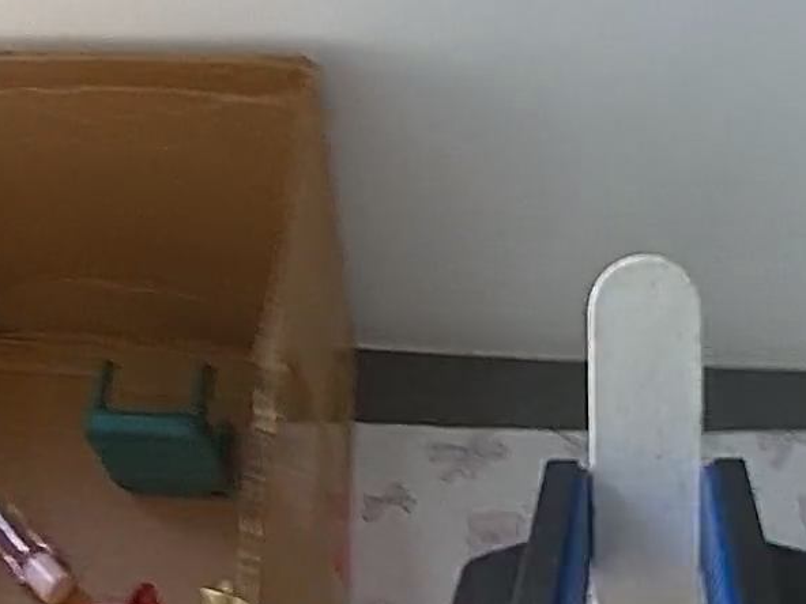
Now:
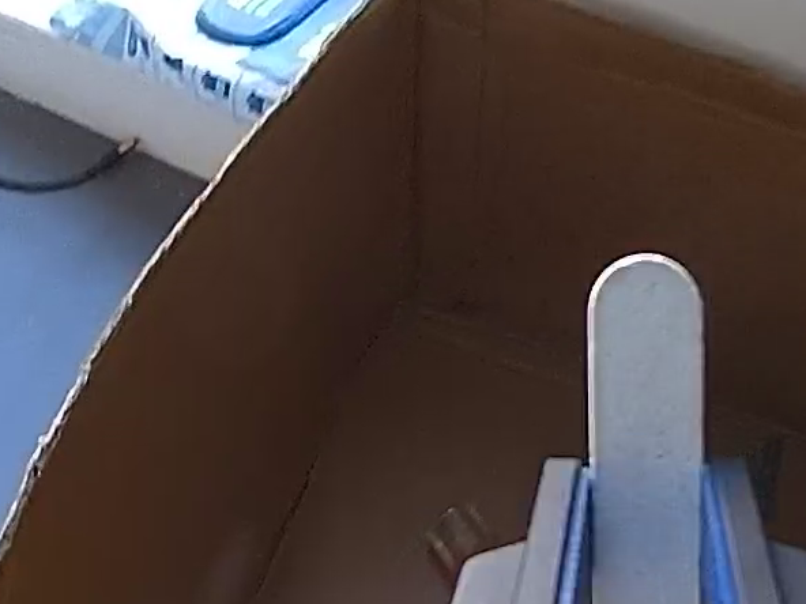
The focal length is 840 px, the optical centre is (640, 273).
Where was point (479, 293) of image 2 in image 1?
[1, 313]
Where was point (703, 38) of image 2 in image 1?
out of view
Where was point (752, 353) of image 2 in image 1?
[197, 291]
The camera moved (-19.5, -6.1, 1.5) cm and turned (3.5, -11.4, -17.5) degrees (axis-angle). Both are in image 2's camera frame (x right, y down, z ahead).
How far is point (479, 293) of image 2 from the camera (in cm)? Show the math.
In image 1: (1, 313)
Lens distortion: too large to triangulate
Depth by eye ≈ 42.4 cm
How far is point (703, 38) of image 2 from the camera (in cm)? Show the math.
In image 1: out of view, so can't triangulate
Depth by eye ≈ 28.7 cm
